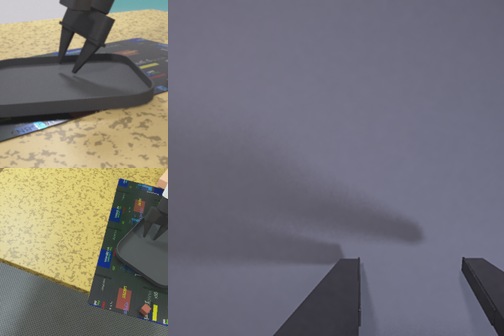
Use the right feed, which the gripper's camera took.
What's the depth of the tray @ (x=350, y=159) in this frame? No need to be exact. Tell me briefly.
Somewhere near 126 millimeters.

the camera and pixel (x=265, y=121) more than 90 millimeters apart?
yes

For this image, is pixel (x=310, y=281) less than 91 millimeters away from the camera?
no

